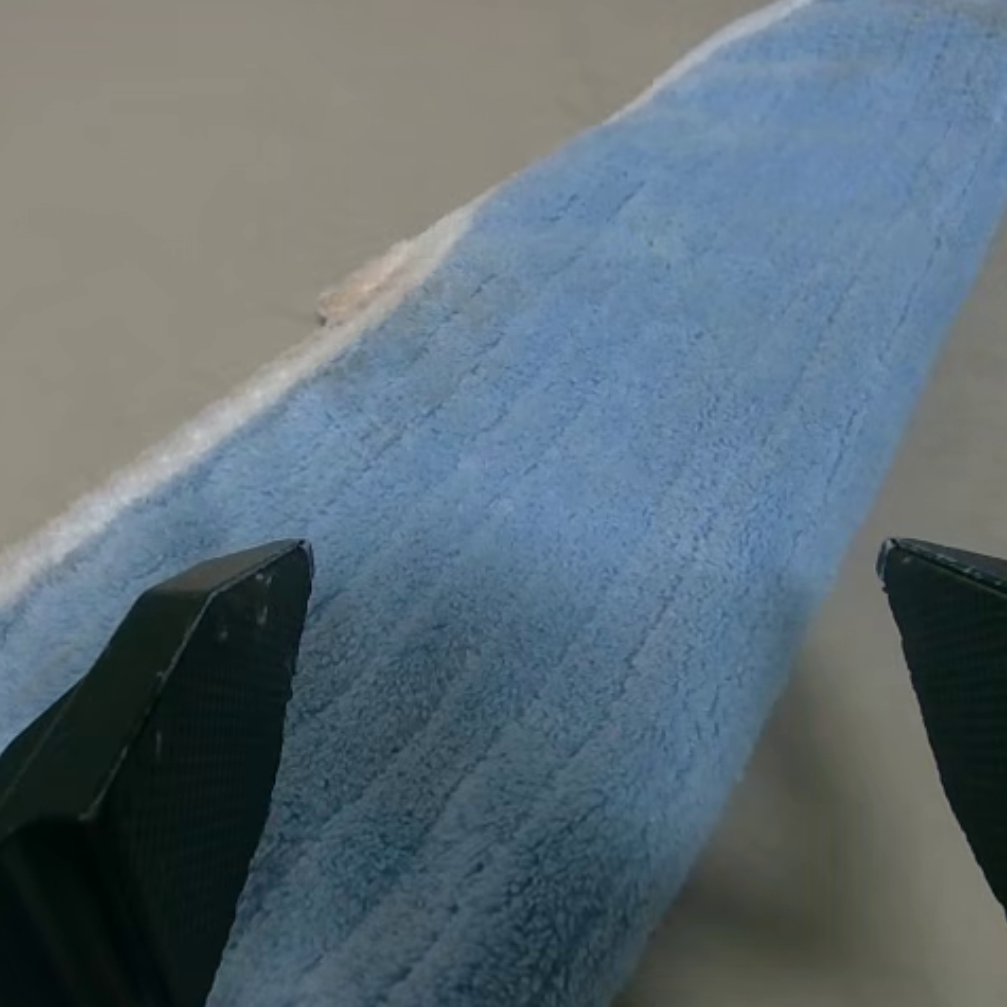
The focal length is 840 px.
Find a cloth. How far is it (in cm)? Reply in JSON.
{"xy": [647, 414], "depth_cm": 13.2}
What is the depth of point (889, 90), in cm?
19.4
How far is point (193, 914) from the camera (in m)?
0.069
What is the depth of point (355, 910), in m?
0.088
